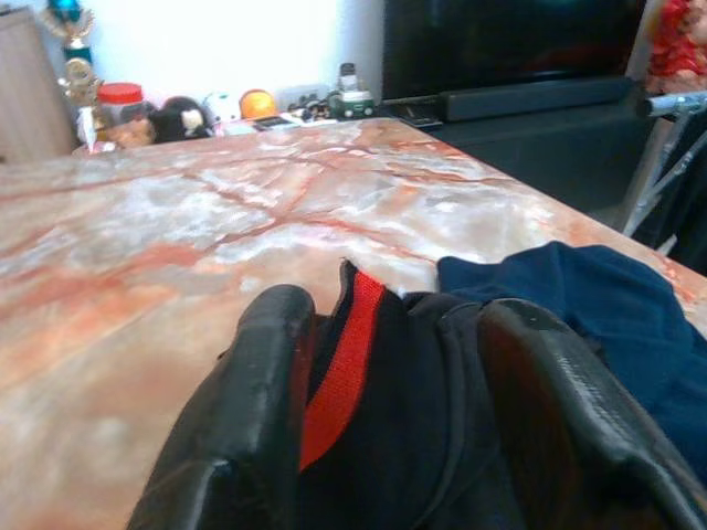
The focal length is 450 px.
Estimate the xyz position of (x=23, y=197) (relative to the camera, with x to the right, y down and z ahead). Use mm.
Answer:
(-392, -79, 531)

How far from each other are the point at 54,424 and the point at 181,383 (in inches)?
2.66

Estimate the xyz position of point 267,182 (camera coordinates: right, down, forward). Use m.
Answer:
(-0.107, -0.099, 0.553)

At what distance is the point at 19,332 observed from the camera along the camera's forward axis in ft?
1.04

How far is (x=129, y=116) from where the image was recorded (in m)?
1.10

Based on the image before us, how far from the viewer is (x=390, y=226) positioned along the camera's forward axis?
1.461ft

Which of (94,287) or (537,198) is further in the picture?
(537,198)

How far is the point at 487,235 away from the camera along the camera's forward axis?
428mm

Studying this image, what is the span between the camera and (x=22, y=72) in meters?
0.85

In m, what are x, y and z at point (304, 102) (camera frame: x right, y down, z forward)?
(-0.160, -0.508, 1.413)

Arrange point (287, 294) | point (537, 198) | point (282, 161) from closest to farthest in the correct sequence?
1. point (287, 294)
2. point (537, 198)
3. point (282, 161)

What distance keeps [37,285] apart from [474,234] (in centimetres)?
38.2

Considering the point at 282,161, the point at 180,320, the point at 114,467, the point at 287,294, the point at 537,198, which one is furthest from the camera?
the point at 282,161

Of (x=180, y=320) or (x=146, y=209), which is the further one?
(x=146, y=209)

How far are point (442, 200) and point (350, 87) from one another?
3.460 feet

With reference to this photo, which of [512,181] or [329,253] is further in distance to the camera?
[512,181]

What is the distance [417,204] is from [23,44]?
916mm

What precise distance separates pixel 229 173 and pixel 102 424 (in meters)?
0.39

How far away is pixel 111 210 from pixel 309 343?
1.598 feet

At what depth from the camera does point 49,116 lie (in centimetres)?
93.9

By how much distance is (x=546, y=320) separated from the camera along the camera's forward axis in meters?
0.08

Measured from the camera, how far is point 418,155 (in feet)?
2.09

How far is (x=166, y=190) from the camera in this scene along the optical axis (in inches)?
21.18
